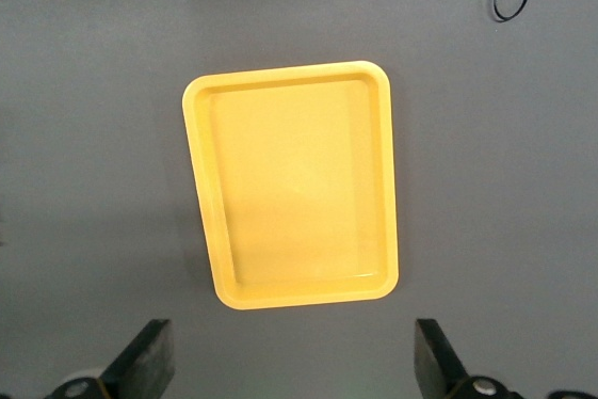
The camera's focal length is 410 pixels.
Question: how wide is the yellow tray, more than 600 mm? Format: JSON
Answer: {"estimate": false}

